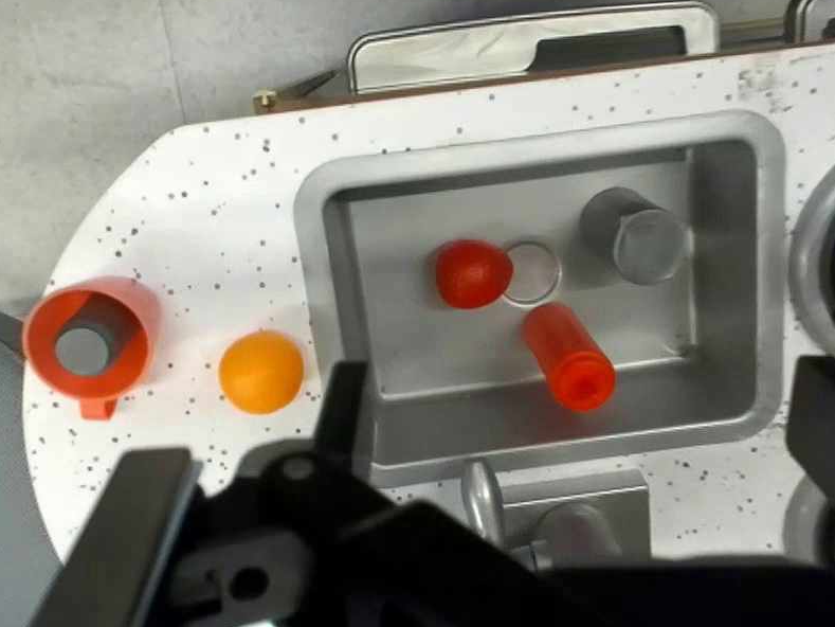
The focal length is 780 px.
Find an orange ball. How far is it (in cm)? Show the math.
Pixel: (262, 373)
Opposite edges: (223, 392), (300, 353)
Apparent size = sqrt((300 - 223)^2 + (392 - 353)^2) = 86 px
True size: about 4.2 cm
Distance = focal length * true size / apparent size = 780 * 4.2 / 86 = 38.1 cm
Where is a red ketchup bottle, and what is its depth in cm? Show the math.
Pixel: (559, 342)
Opposite edges: (542, 372), (595, 341)
Apparent size = sqrt((595 - 542)^2 + (372 - 341)^2) = 61 px
True size: about 3.1 cm
Distance = focal length * true size / apparent size = 780 * 3.1 / 61 = 39.6 cm
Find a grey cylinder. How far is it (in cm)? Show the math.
Pixel: (643, 242)
Opposite edges: (611, 262), (657, 207)
Apparent size = sqrt((657 - 611)^2 + (262 - 207)^2) = 72 px
True size: about 3.7 cm
Distance = focal length * true size / apparent size = 780 * 3.7 / 72 = 40.1 cm
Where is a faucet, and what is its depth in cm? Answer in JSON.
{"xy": [574, 526], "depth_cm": 41.3}
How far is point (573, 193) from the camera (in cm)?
47.2
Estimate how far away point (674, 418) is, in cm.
43.3
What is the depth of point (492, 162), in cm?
38.7
